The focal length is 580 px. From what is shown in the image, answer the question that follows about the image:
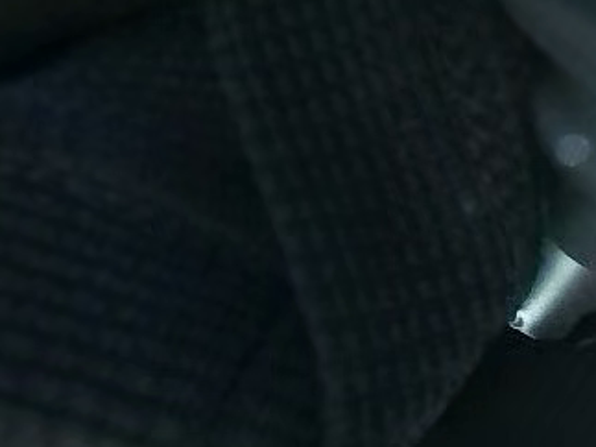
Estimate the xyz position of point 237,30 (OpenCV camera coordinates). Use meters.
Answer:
(-0.006, -0.019, 0.058)

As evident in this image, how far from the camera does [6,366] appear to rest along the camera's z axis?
5.0 cm

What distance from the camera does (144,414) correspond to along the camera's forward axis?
5.2 cm

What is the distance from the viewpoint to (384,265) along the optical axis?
5.9cm

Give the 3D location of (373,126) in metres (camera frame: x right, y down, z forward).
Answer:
(0.008, -0.010, 0.059)

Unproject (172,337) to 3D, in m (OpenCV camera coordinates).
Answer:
(-0.011, 0.010, 0.055)

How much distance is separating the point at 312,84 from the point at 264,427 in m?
0.034

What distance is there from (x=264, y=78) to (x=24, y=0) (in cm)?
2.4

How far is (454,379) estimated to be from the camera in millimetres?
62

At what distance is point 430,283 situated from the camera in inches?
2.34

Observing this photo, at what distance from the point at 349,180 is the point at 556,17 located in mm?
27

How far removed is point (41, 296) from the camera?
52 mm

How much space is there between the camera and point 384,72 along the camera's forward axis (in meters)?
0.060

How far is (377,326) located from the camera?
58mm

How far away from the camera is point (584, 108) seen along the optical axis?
0.056 meters

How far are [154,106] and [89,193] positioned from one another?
10 millimetres
